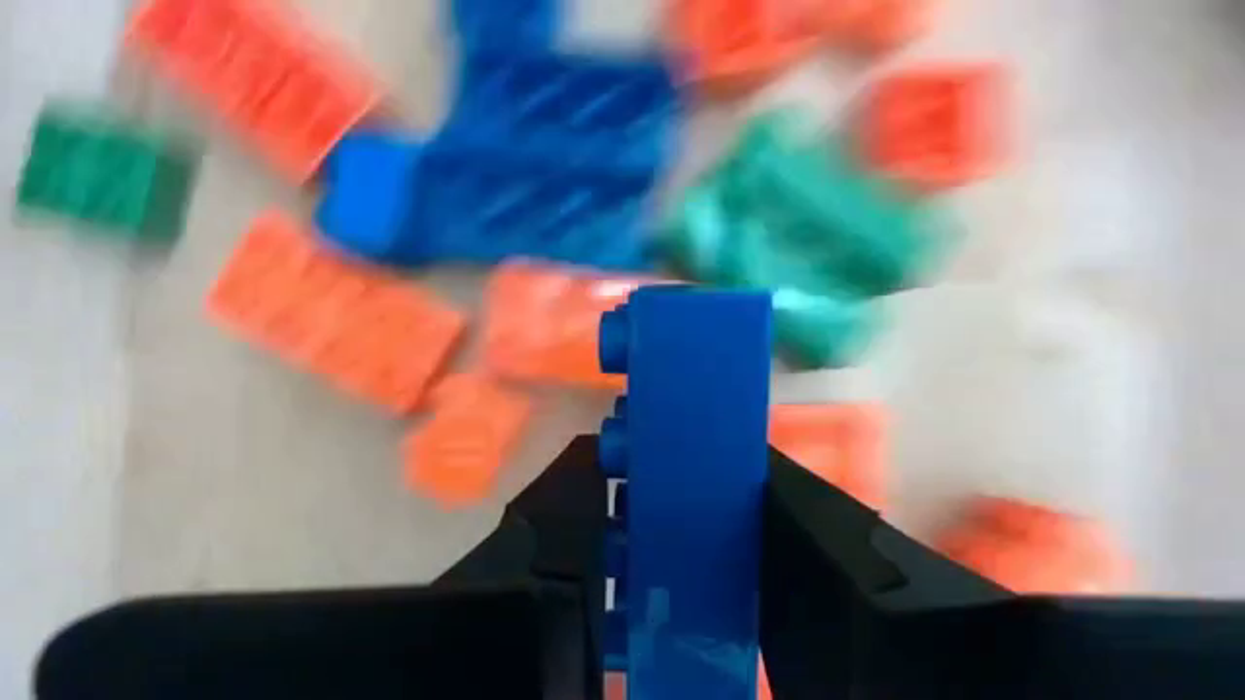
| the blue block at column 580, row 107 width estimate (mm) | 31 |
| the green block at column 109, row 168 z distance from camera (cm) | 17.6 |
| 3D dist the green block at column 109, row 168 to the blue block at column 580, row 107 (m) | 0.135 |
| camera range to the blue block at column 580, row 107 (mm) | 176 |
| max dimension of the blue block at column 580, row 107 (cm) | 6.1 |
